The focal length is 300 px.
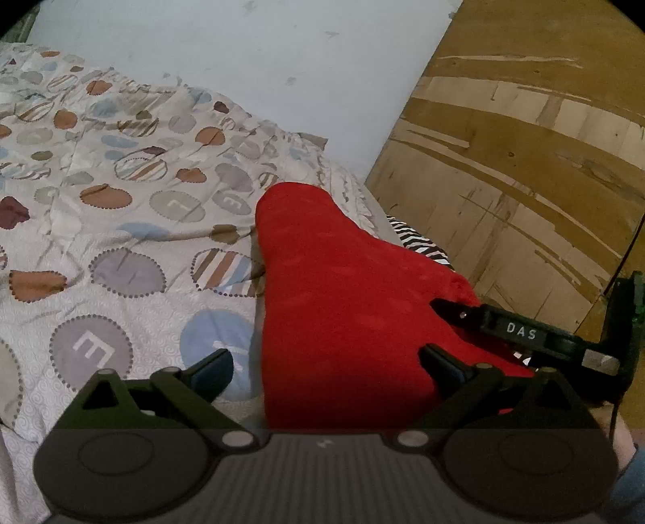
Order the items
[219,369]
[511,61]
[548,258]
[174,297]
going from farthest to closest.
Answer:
[511,61], [548,258], [174,297], [219,369]

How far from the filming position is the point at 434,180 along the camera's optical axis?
111.2 cm

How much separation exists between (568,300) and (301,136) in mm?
1160

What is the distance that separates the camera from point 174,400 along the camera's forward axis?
0.074m

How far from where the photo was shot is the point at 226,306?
223 mm

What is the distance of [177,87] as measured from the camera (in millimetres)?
516

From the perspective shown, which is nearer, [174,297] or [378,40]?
[174,297]

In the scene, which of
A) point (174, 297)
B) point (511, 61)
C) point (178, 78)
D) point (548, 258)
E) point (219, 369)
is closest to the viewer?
point (219, 369)

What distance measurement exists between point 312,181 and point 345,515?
2.006 feet

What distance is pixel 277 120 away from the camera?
4.341 feet

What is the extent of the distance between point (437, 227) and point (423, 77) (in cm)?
94.0

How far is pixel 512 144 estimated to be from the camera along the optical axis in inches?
30.76

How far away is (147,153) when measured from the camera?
36.8 cm

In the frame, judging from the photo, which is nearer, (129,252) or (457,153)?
(129,252)

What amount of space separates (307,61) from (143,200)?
4.372 feet

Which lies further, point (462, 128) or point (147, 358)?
point (462, 128)

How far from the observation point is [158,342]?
0.168 meters

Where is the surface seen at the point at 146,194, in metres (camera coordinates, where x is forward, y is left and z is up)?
(0.291, 0.207, 0.098)

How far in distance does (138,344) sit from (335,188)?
21.12 inches

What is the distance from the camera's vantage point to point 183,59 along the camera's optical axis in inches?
39.76

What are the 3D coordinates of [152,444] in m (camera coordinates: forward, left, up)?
(0.050, 0.038, -0.036)

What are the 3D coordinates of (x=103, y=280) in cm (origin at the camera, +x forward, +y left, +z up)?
(17.5, 16.3, -0.1)

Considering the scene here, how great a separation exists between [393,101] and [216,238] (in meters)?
1.503
